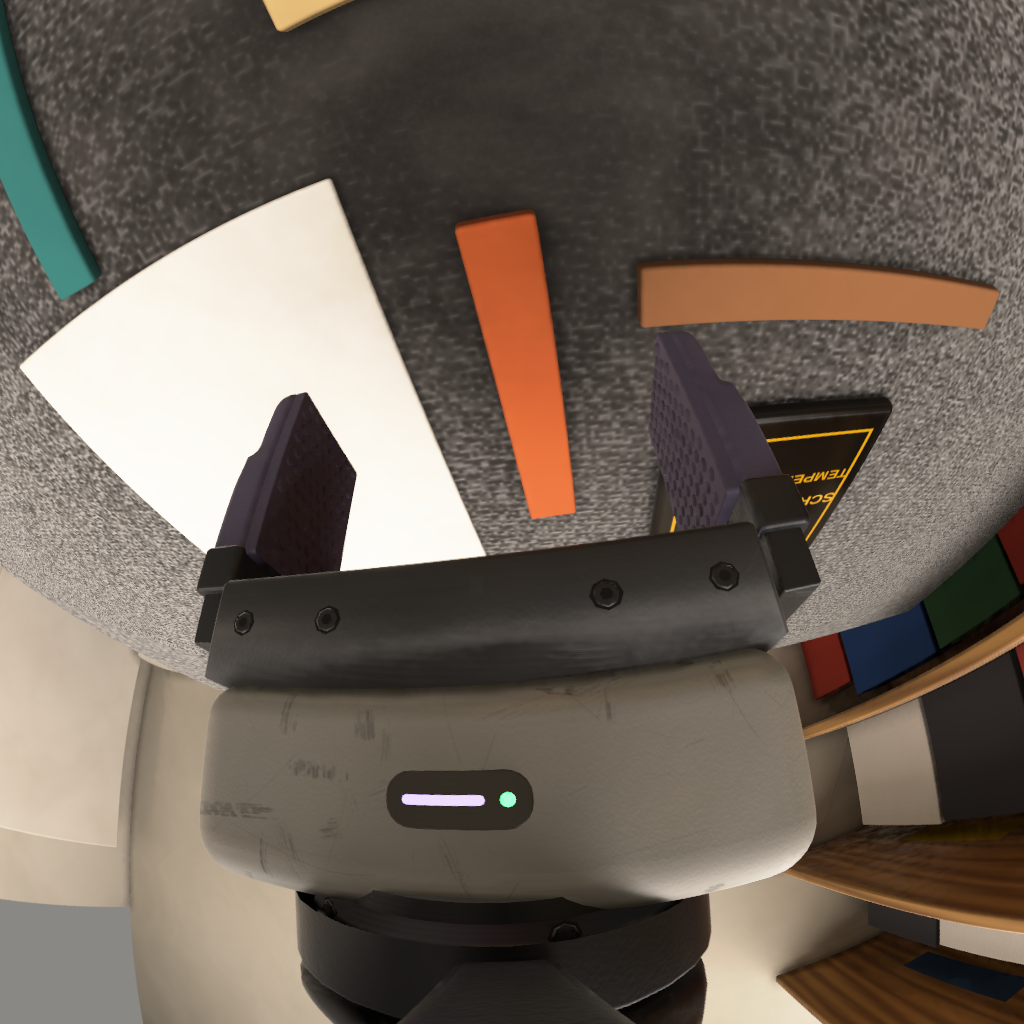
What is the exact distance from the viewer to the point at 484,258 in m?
0.14

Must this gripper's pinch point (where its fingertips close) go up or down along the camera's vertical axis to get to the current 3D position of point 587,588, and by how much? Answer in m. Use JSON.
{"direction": "down", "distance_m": 0.041}

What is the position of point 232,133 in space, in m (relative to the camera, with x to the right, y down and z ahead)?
(-0.094, -0.127, 0.096)

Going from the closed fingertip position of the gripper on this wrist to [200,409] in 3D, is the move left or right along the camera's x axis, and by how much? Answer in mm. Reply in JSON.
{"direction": "left", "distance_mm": 151}

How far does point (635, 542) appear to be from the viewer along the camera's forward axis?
0.07 meters

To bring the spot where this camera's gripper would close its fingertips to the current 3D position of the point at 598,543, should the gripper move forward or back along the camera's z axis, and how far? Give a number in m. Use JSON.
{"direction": "back", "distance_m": 0.059}

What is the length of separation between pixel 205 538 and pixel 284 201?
0.850ft

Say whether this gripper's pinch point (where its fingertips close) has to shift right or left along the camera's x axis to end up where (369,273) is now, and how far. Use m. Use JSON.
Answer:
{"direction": "left", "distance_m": 0.046}

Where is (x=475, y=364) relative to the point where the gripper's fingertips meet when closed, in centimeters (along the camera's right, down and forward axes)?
(-0.8, -3.5, 6.5)

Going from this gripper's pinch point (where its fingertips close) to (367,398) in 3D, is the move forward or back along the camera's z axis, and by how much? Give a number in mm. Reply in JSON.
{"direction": "forward", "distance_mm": 73}

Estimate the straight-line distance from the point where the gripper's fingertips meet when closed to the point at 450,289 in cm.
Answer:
6.7

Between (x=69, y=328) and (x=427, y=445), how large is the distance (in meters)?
0.20

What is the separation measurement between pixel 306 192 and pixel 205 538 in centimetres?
26.6

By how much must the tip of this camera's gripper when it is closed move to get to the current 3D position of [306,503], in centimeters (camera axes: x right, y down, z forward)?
(-4.6, 2.7, -1.5)

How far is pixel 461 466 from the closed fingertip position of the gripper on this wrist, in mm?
122

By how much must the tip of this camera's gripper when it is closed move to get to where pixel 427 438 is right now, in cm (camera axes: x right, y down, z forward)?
(-3.5, -0.7, 9.7)

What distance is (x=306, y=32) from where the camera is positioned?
0.07 m

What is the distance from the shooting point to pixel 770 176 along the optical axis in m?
0.12

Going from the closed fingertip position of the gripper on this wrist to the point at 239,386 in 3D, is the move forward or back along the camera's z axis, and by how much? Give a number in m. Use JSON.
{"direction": "forward", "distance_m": 0.057}

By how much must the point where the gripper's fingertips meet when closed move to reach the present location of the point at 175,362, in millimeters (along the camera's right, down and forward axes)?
(-150, -40, 40)
